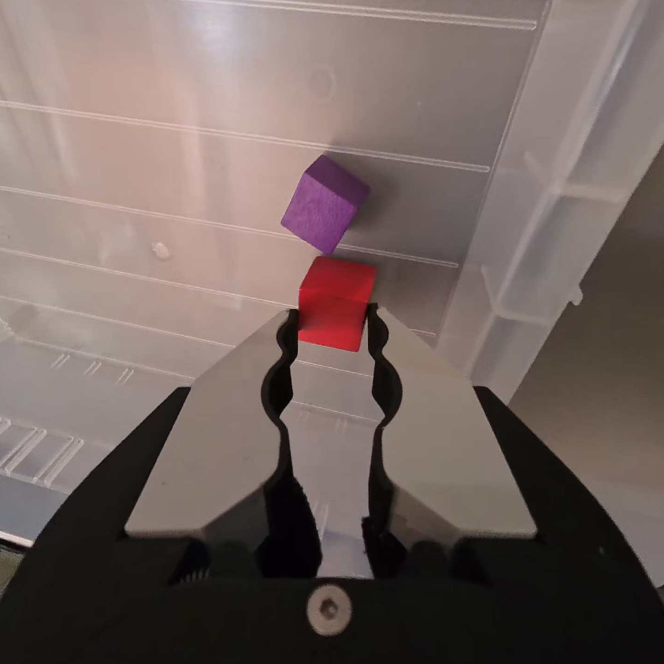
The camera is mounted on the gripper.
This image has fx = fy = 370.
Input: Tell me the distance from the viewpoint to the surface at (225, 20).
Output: Approx. 11.7 cm
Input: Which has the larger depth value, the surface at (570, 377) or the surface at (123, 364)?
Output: The surface at (123, 364)
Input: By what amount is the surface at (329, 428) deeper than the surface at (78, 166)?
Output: Approx. 6.2 cm
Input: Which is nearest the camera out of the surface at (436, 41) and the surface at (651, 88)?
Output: The surface at (651, 88)
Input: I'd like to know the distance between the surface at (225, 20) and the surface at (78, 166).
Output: Approx. 8.8 cm
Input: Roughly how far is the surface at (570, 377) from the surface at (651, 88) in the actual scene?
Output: Approx. 12.6 cm
